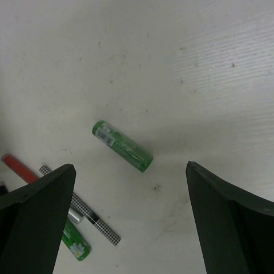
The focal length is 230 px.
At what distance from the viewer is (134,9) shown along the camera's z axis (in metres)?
0.213

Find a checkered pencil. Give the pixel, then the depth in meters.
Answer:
(81, 210), 0.262 meters

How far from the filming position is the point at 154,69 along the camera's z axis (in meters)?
0.215

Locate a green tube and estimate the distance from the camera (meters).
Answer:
[122, 146], 0.229 meters

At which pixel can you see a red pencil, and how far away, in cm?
(18,168), 28.3 cm

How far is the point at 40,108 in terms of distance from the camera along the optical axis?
0.267 m

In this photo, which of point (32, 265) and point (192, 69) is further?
point (192, 69)

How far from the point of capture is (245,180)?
20.2cm

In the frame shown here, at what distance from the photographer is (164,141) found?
8.75 inches

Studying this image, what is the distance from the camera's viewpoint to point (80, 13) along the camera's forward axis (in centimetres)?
23.2

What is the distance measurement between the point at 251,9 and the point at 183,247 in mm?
230

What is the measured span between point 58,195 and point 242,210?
8.8cm

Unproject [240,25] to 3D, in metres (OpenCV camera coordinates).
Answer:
(0.085, -0.093, 0.185)

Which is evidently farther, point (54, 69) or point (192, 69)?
point (54, 69)

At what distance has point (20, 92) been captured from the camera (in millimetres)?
274

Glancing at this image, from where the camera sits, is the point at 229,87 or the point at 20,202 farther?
the point at 229,87

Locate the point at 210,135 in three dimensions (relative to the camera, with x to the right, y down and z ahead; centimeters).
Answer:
(6.7, -0.1, 20.7)

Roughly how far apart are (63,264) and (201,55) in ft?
0.987

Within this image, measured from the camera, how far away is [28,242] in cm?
8.6

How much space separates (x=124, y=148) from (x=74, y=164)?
7.2 cm
